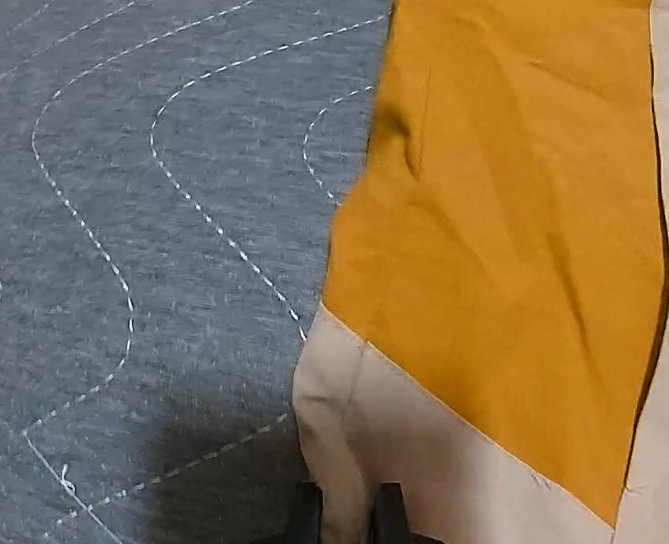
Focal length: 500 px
For this image, is point (592, 510) less than 30 cm away from the camera? True or false?
Answer:
true
What's the distance to point (238, 184) from the camera position?
Answer:
About 16.2 cm.
Who is nearer to the camera, point (407, 64) or point (296, 63)?
Answer:
Looks like point (407, 64).
Would you say point (48, 192) is behind point (374, 357), depth-wise, from the camera's view? True or false?
Answer:
true
